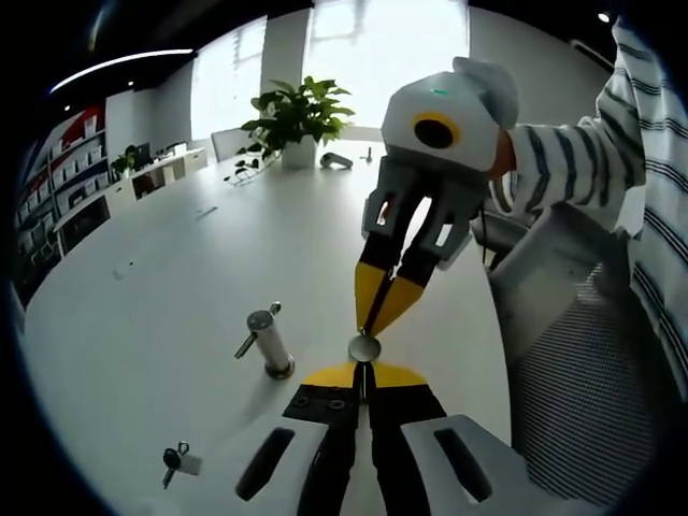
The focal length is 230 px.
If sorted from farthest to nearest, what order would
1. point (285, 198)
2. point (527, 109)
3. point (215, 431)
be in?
point (527, 109) → point (285, 198) → point (215, 431)

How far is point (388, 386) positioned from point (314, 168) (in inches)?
32.42

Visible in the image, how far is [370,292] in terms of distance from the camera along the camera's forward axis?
14.8 centimetres

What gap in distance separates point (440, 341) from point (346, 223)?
26.9cm

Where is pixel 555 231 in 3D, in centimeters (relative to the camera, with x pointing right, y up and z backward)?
(24.7, 4.1, -20.9)

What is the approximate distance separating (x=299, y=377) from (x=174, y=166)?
3485 mm

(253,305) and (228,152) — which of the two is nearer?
(253,305)

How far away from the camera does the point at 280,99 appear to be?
1.967 ft

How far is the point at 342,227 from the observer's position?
0.390 meters

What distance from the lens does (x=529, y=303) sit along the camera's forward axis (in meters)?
0.227

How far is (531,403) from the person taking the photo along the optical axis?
143 mm

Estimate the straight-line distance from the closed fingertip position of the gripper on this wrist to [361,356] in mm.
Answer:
11

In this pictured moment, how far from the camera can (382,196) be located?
0.512 feet

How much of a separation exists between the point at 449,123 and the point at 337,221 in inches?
12.67

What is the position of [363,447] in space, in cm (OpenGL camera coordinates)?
(0.3, -13.2, -12.5)

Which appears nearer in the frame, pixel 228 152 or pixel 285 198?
pixel 285 198

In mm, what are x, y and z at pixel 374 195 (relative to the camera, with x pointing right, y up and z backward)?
(10, 49, -158)

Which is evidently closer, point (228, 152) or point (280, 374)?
point (280, 374)

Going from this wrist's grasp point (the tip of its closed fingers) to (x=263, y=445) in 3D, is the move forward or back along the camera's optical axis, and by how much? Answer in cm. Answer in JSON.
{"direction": "back", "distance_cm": 7.1}

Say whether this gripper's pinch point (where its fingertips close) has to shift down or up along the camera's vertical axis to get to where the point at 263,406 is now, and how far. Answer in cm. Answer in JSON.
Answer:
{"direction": "down", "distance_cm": 5.5}

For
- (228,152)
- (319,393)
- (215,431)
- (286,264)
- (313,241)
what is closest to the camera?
(319,393)

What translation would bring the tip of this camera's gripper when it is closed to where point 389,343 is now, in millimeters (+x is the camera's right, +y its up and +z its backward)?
(24, -17, -90)

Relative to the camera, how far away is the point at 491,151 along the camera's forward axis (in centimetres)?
10.7

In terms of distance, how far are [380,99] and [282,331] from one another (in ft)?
8.088

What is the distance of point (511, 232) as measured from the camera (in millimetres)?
1089

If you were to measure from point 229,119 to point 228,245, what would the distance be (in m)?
3.509

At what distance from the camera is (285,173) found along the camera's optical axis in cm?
70.1
